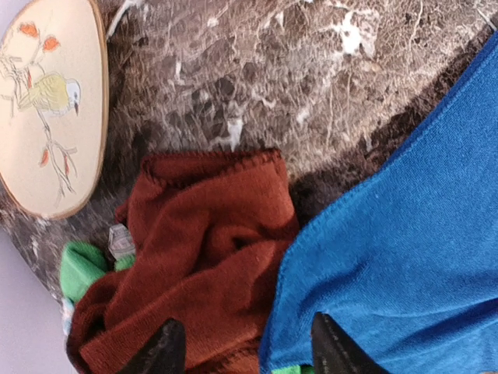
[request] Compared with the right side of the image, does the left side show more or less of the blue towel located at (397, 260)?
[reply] Less
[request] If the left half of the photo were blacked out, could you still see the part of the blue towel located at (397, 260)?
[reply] Yes
